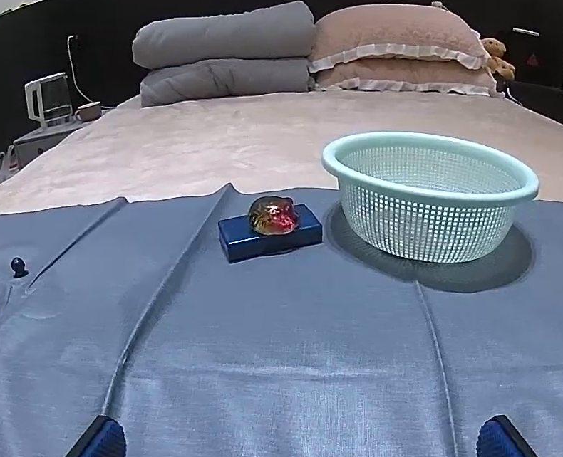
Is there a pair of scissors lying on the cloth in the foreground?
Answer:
No, there is not.
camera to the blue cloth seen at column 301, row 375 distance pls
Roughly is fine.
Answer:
Approx. 26 centimetres
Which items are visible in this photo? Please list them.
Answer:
Basket, blue block, shiny red and gold object, small dark object, cloth, bed, pillows, folded grey bedding, teddy bear, white-framed object, cable, gripper tips.
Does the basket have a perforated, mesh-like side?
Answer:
Yes, the side of the basket is covered in small openings.
